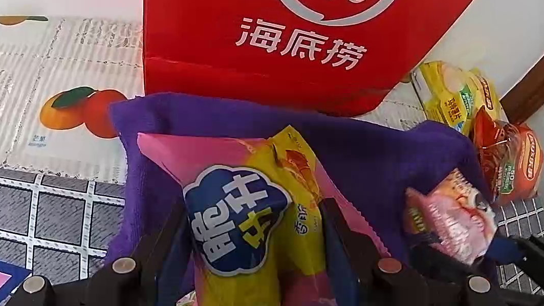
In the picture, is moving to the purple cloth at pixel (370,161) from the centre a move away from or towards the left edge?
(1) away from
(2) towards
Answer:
1
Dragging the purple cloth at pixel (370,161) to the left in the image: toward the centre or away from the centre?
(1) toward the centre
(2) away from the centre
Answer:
1
